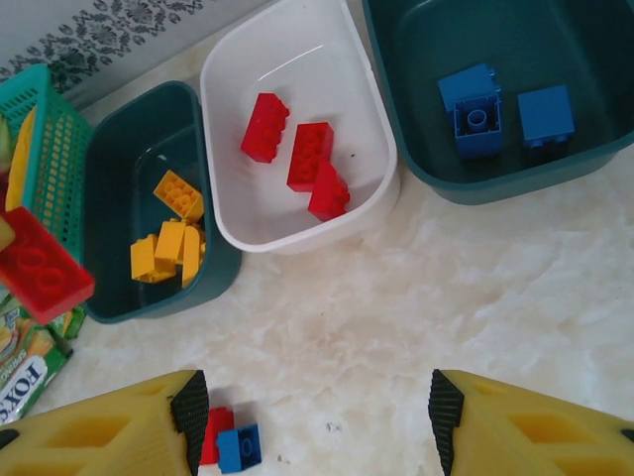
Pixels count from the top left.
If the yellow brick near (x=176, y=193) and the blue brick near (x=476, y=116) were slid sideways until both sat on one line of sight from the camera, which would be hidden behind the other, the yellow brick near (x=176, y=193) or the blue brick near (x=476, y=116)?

the yellow brick

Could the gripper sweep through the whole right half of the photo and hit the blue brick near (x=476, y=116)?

yes

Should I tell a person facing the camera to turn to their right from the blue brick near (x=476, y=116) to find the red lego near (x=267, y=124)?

yes

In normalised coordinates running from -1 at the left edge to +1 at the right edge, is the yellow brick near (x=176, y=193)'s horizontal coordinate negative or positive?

negative

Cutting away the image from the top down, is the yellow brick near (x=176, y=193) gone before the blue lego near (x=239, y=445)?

yes

